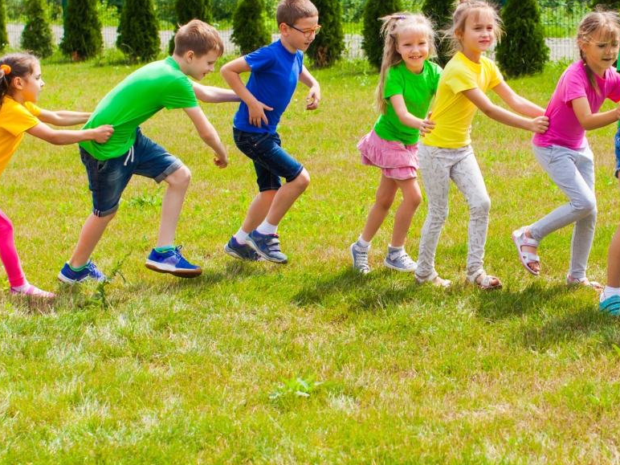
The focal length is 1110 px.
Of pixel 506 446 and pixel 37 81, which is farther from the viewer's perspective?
pixel 37 81

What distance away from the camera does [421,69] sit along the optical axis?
640 centimetres

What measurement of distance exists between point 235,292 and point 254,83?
1395 millimetres

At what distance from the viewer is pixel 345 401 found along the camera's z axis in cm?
479

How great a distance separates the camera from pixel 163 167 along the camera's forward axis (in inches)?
267

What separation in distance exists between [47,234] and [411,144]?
9.15 ft

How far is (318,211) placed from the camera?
8.35 meters

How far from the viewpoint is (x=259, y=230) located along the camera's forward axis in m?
7.15

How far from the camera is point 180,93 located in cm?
657

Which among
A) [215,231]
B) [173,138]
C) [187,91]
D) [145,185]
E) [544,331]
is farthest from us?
[173,138]

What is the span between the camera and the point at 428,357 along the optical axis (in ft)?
17.3

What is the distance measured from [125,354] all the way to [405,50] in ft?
7.54

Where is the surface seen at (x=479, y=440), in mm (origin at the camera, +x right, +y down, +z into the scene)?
(661, 808, 4320)

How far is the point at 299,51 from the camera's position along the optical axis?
7.13 m

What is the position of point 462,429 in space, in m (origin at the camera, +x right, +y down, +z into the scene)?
(0.61, 0.79, 4.45)

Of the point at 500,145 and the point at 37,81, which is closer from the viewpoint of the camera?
the point at 37,81

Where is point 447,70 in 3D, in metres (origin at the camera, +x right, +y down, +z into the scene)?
(0.77, -0.91, 6.19)

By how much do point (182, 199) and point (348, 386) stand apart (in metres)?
2.22

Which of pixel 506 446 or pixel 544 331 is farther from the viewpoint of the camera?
pixel 544 331

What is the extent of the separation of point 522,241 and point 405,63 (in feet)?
4.11

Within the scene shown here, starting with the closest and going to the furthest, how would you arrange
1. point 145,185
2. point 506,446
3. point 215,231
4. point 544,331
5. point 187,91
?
point 506,446, point 544,331, point 187,91, point 215,231, point 145,185

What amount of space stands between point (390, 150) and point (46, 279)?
7.24 ft

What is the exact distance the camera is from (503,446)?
4260 mm
